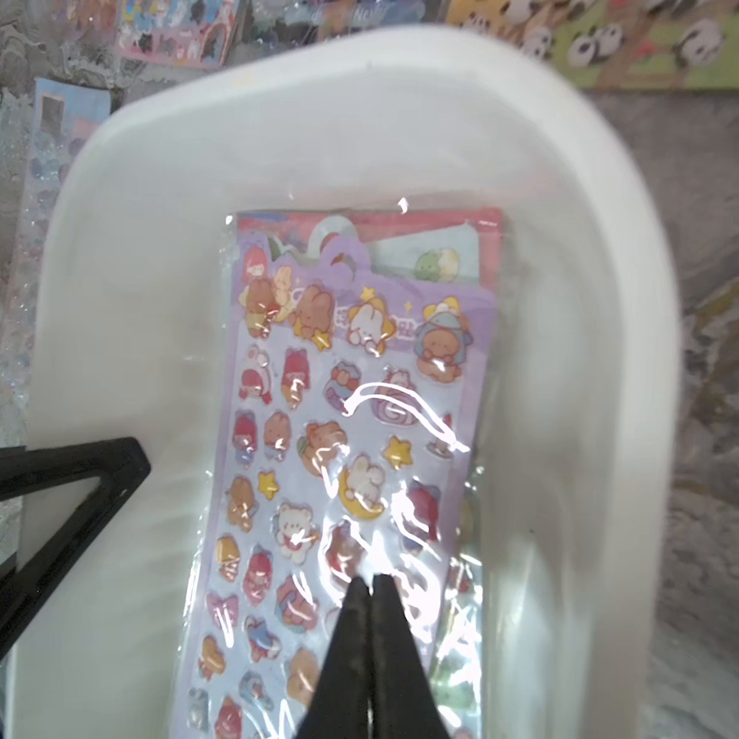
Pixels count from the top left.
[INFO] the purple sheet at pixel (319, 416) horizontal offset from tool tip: left 0.02m
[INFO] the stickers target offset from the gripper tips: right 0.02m; up 0.06m; forward 0.05m
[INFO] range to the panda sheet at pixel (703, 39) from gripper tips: 0.15m
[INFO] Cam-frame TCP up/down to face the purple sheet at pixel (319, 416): up
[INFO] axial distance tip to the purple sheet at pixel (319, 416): 0.05m
